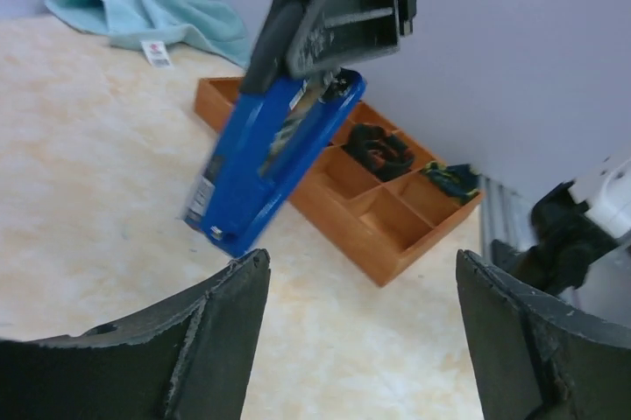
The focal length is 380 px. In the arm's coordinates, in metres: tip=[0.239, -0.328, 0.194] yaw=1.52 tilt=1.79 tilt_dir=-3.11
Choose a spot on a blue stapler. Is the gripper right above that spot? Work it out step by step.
Blue stapler: at (265, 167)
Spot straight below the gripper: below the picture
Offset right in the picture ≈ -0.050 m
Offset up in the picture ≈ 0.088 m
Picture right, in the arm's axes = (cos(yaw), sin(yaw)) = (cos(1.52), sin(1.52)) = (0.051, 0.999)
Picture up, in the arm's axes = (-sin(yaw), cos(yaw)) = (-0.999, 0.051)
Move = offset right × picture right + offset up × picture up = -0.050 × (0.051, 0.999) + 0.088 × (-0.999, 0.051) = (-0.090, -0.045) m
Target = tip + move = (0.239, -0.328) + (-0.090, -0.045) = (0.149, -0.373) m
Length of the move = √((-0.090)² + (-0.045)²) = 0.101 m
Lined up (within 0.02 m)? 0.101 ≥ 0.02, so no
